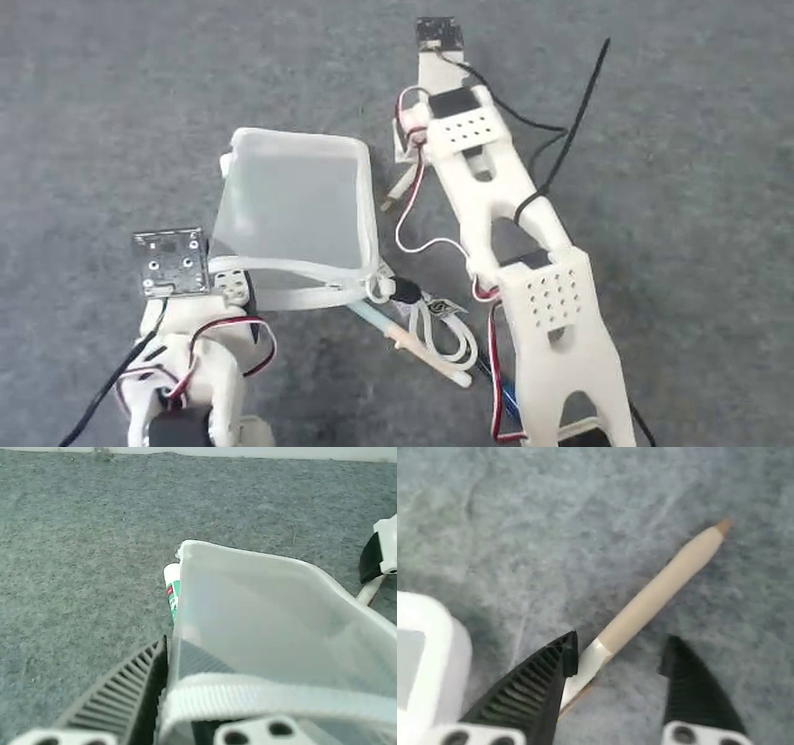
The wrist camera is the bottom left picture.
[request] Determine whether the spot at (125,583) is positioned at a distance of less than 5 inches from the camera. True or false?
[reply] False.
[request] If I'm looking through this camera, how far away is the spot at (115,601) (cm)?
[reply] Roughly 28.0 centimetres from the viewpoint.
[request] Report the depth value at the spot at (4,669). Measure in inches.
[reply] Looks like 9.4 inches.
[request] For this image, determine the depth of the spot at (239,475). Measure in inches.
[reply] About 17.1 inches from the camera.
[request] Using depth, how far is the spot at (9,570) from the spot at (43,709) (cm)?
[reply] Roughly 17.3 centimetres in a straight line.
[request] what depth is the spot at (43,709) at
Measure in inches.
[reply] It's about 8.6 inches away.
